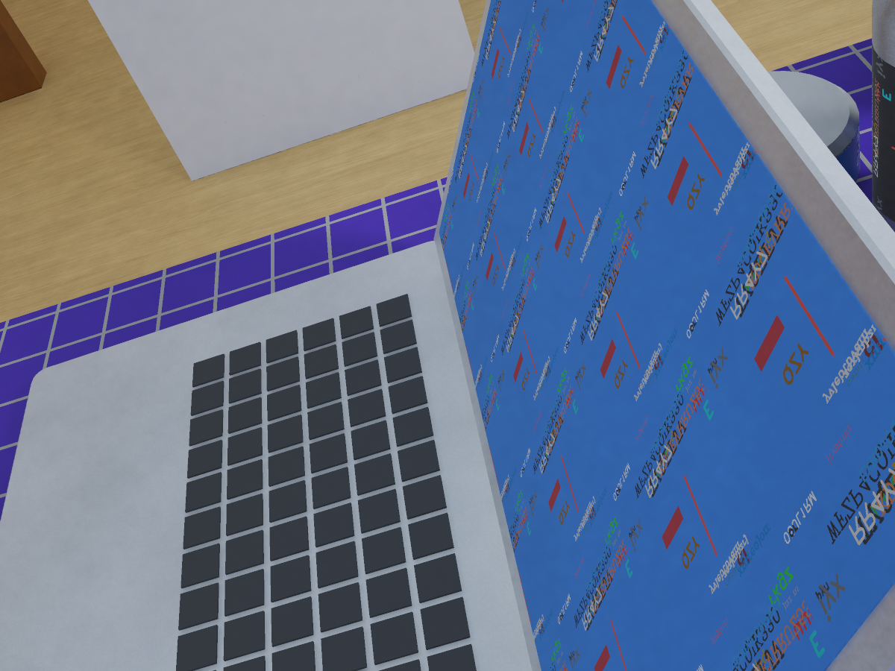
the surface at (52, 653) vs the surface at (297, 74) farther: The surface at (297, 74).
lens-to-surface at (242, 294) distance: 549 mm.
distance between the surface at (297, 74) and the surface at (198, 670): 1868 mm.
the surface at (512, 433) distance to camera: 369 mm.
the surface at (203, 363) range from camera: 497 mm.
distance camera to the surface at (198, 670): 375 mm.
